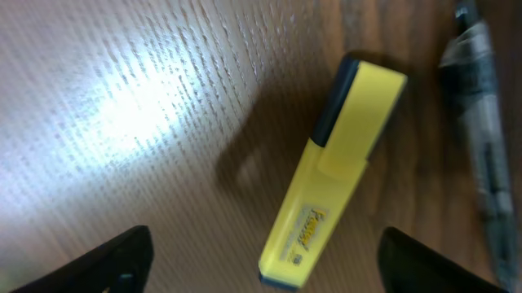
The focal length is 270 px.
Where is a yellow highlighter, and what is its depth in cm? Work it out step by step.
Location: (328, 181)
Opposite edges: (300, 159), (357, 183)
Size in pixels = √((357 − 300)² + (183 − 159)²) = 62 px
Physical size ≈ 2.4 cm
Distance from the camera = focal length × physical size ÷ size in pixels = 270 × 2.4 ÷ 62 = 10.5 cm
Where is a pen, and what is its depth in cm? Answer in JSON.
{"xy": [481, 155], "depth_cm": 10.0}
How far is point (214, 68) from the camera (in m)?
0.105
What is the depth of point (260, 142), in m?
0.116
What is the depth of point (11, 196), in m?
0.143
